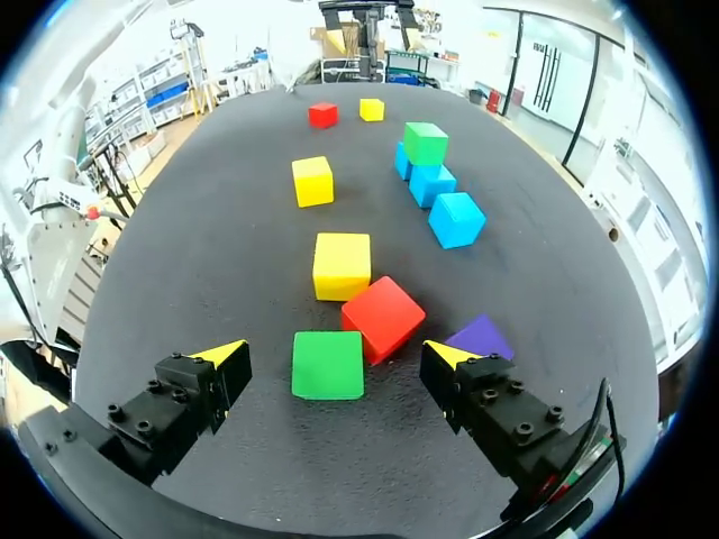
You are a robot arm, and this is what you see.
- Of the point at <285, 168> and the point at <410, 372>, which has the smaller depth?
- Looks like the point at <410, 372>.
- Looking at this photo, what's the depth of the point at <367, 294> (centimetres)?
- About 11.3 cm.
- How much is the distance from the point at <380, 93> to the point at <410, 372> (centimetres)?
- Roughly 55.4 cm in a straight line.
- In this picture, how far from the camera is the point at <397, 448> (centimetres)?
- Somewhere near 9.1 cm.
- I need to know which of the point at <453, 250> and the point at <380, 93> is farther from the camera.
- The point at <380, 93> is the more distant one.
